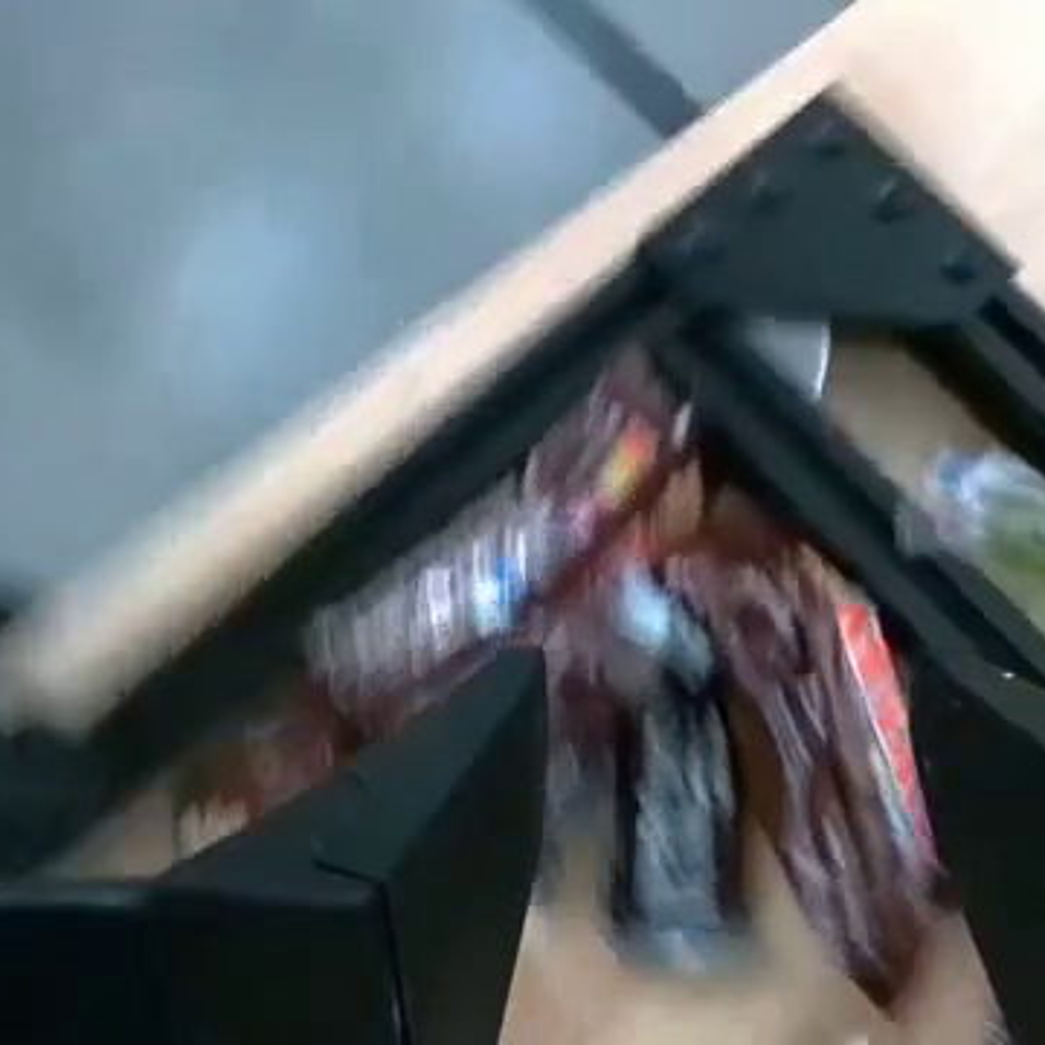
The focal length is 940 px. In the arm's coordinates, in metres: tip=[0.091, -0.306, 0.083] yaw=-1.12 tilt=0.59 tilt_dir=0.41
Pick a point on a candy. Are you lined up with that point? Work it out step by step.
Candy: at (680, 654)
Spot straight below the gripper: (694, 707)
Offset right in the picture ≈ -0.003 m
Offset up in the picture ≈ 0.010 m
Picture right, in the arm's axes = (cos(yaw), sin(yaw)) = (cos(-1.12), sin(-1.12)) = (0.436, -0.900)
Picture up, in the arm's axes = (-sin(yaw), cos(yaw)) = (0.900, 0.436)
Move = offset right × picture right + offset up × picture up = -0.003 × (0.436, -0.900) + 0.010 × (0.900, 0.436) = (0.008, 0.007) m
Target = tip + move = (0.091, -0.306) + (0.008, 0.007) = (0.099, -0.299) m
Distance to move = √(0.008² + 0.007²) = 0.011 m
Lined up (within 0.02 m)? 0.011 < 0.02, so yes
